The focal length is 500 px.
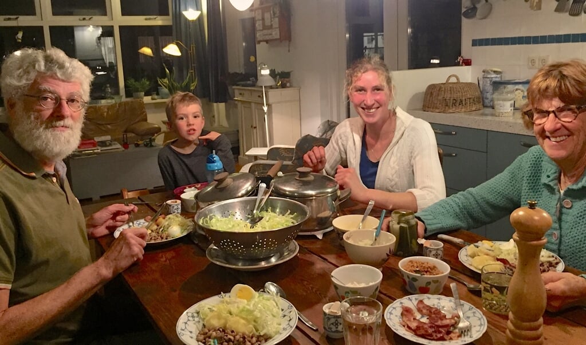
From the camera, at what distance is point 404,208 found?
192 cm

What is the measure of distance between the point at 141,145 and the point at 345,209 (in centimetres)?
360

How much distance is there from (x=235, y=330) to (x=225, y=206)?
1.90 ft

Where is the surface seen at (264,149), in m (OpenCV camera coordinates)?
(-0.20, -0.17, 3.61)

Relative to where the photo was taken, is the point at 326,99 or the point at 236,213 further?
the point at 326,99

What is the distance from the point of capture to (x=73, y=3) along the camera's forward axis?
650 cm

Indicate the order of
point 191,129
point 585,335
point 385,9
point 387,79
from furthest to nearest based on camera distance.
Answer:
point 385,9
point 191,129
point 387,79
point 585,335

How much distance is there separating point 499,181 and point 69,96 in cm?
146

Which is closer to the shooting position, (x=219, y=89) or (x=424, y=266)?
(x=424, y=266)

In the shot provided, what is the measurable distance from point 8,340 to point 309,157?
4.49 feet

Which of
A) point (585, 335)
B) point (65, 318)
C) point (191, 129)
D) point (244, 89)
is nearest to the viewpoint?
point (585, 335)

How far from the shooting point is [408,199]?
193cm

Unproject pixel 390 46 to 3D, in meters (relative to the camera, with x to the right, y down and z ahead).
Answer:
(0.92, -1.18, 4.68)

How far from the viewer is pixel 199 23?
691 cm

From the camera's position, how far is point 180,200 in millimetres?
2189

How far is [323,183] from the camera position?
1.69m

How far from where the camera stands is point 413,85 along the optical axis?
154 inches

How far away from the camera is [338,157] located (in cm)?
246

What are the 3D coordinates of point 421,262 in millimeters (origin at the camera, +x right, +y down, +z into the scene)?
(340, 239, 1323)

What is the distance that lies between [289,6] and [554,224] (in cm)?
451

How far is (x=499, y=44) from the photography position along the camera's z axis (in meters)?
3.88

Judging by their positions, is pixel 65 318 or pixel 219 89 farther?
pixel 219 89

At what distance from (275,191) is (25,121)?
0.80 m
